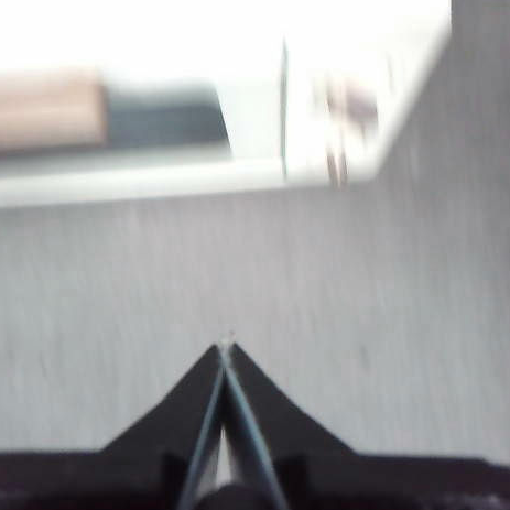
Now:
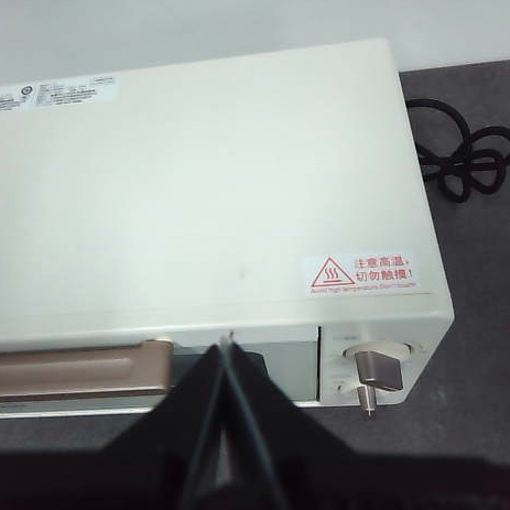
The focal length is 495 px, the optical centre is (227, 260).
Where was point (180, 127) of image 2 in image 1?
out of view
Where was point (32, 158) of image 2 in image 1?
out of view
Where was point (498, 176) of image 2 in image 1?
out of view
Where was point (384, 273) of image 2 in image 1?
out of view
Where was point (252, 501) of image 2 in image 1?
on the gripper
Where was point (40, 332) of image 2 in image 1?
out of view
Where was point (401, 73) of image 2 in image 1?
out of view
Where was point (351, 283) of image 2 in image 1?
out of view
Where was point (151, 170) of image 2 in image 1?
out of view
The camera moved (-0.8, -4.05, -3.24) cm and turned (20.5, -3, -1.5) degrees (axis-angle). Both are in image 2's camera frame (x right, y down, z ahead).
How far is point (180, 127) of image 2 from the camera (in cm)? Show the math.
Same point in image 1: out of view, so can't triangulate
Estimated depth ≈ 31.8 cm
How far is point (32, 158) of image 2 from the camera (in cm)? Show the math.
Same point in image 1: out of view, so can't triangulate
Estimated depth ≈ 32.3 cm
